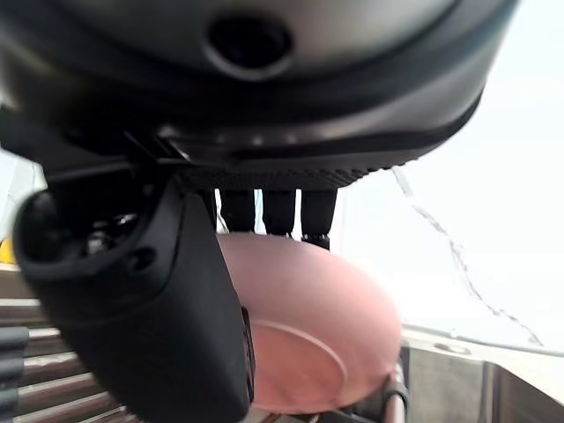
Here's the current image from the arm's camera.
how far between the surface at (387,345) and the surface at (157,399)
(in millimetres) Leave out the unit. 97
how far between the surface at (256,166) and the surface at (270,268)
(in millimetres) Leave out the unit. 61
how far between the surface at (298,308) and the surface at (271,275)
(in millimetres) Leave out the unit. 17
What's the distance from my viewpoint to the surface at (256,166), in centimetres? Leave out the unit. 6.2
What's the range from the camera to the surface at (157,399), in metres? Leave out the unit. 0.060
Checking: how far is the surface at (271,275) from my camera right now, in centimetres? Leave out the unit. 11.2
